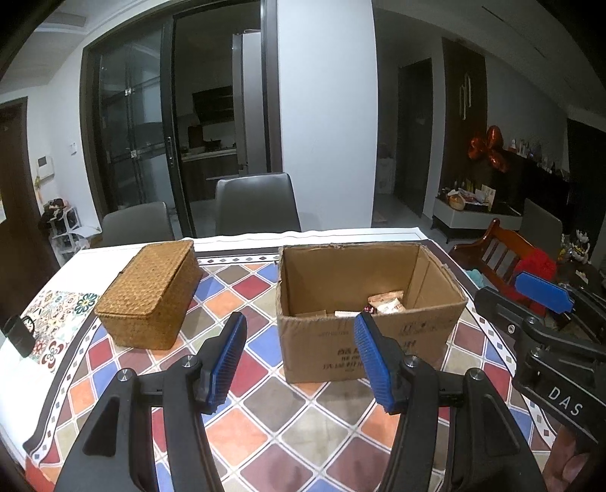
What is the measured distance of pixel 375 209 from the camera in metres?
2.95

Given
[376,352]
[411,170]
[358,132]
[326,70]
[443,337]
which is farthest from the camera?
[411,170]

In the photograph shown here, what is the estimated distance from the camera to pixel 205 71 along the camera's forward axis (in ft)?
7.87

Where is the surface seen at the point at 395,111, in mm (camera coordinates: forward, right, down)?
(2872, 1474, -2260)

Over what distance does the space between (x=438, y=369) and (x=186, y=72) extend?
13.460 feet

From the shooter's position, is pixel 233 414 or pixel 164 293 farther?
pixel 164 293

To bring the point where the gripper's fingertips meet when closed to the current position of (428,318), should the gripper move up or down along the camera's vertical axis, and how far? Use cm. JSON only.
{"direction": "down", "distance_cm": 3.6}

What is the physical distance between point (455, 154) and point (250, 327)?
2680 mm

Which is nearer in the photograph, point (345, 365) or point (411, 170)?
point (345, 365)

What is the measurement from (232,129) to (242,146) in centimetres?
211.2

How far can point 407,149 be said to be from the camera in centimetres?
287.1

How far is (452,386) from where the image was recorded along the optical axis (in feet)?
0.21

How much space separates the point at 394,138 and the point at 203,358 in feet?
12.79

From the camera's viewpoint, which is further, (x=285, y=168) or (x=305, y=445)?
(x=285, y=168)

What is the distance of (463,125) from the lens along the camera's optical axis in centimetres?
174.5

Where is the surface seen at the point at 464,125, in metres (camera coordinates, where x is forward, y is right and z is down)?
(1.745, 1.767, -1.420)

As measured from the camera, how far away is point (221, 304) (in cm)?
46.0

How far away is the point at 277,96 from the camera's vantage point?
3.629ft

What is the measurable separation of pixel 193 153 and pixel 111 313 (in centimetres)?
357.0

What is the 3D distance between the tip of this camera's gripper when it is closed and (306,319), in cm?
10.1

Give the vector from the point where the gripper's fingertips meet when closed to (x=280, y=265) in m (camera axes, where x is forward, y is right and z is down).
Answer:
(0.175, -0.026, -0.024)

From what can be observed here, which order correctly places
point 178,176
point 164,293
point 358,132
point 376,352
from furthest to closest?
point 178,176, point 358,132, point 164,293, point 376,352

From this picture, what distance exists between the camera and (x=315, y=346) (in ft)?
0.83

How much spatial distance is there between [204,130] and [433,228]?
359.4 cm

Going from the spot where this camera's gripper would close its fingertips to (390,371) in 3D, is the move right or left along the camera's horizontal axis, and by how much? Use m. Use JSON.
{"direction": "right", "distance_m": 0.033}

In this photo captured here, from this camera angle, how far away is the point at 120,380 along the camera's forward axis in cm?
5.7

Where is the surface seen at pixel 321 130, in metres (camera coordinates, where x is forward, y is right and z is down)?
(1.233, 0.127, -0.751)
